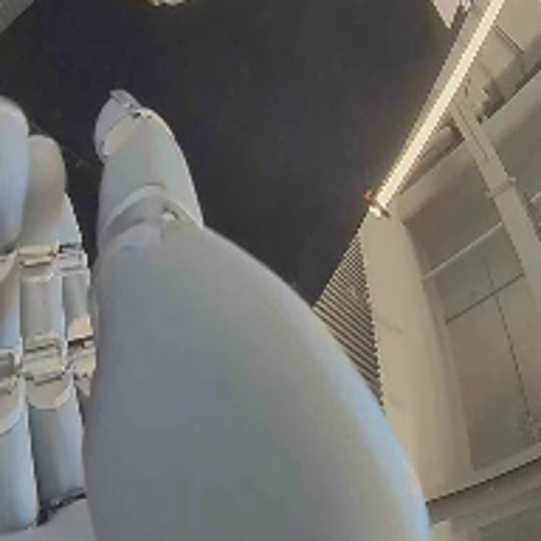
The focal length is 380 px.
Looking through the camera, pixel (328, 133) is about 108 cm away.
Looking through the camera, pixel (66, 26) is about 73 cm away.
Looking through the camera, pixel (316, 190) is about 113 cm away.
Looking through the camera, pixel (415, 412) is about 199 cm away.
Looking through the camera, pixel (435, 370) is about 241 cm away.
